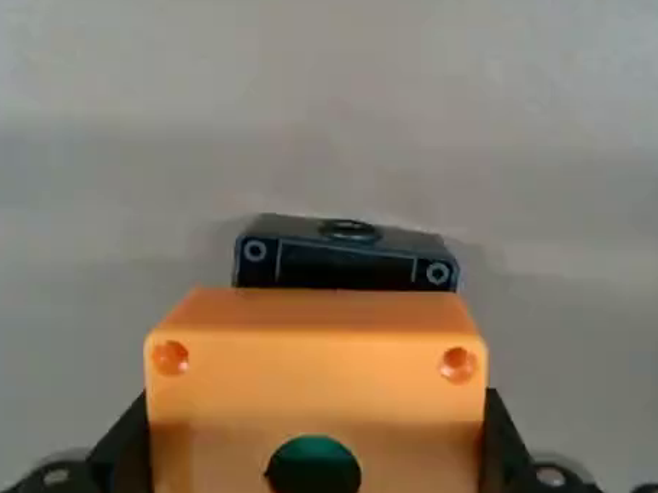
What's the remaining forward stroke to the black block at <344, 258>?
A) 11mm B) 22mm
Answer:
B)
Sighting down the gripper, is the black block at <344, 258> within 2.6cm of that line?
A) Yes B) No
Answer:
B)
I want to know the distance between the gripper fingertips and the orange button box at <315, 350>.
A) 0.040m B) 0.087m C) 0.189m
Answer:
A)
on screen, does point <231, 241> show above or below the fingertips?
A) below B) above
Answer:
B)
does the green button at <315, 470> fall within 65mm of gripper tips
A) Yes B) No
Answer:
A)
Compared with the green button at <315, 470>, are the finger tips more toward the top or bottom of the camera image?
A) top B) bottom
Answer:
A)
